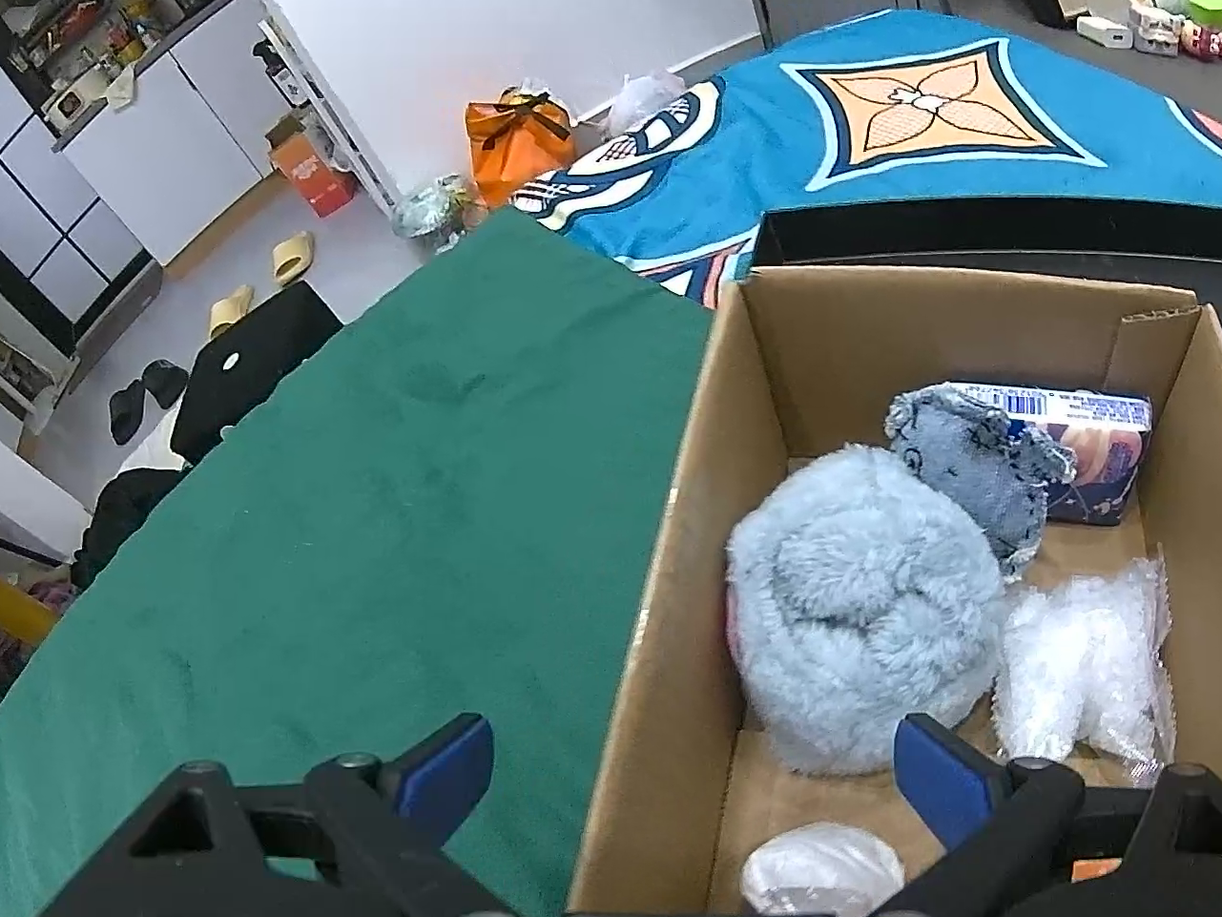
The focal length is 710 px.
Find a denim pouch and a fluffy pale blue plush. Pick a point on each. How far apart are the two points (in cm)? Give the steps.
Denim pouch: pixel (983, 470), depth ≈ 18.6 cm
Fluffy pale blue plush: pixel (859, 614), depth ≈ 17.4 cm
Gap in the image plane ≈ 5.5 cm
Depth gap = 18.6 - 17.4 = 1.2 cm
Straight-line distance = √(gap in the image plane² + depth gap²) = √(5.5² + 1.2²) = 5.6 cm
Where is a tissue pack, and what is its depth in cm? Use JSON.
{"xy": [1088, 451], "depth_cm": 19.2}
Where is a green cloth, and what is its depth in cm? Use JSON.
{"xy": [344, 528], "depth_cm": 34.6}
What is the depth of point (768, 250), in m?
0.318
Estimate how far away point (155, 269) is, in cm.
190.4
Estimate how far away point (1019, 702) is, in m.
0.176
